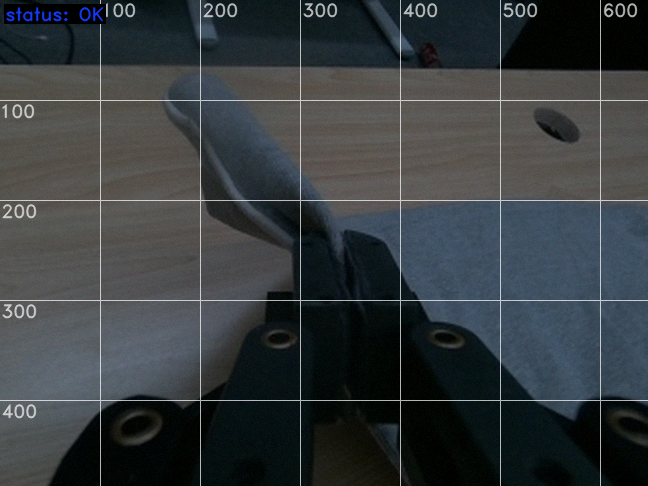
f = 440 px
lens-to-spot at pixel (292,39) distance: 1.55 metres.
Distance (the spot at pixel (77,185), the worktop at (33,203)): 0.03 metres.
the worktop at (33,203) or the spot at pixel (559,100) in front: The worktop at (33,203).
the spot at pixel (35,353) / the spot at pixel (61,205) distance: 0.09 metres.
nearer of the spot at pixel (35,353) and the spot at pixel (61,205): The spot at pixel (35,353).
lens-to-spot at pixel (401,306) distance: 0.08 metres.
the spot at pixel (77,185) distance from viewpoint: 0.26 metres.
